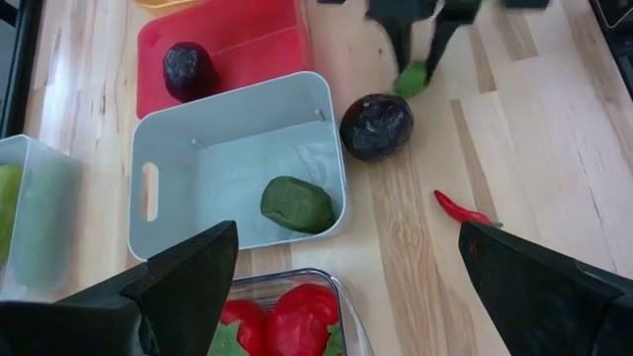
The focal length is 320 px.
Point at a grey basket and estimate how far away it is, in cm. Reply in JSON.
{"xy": [237, 157], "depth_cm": 35.8}
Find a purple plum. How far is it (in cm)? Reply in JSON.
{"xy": [376, 126], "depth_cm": 26.8}
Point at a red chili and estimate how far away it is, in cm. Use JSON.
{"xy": [460, 209], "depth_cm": 27.9}
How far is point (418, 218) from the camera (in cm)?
29.5
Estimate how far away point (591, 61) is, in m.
0.288
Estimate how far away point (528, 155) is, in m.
0.283
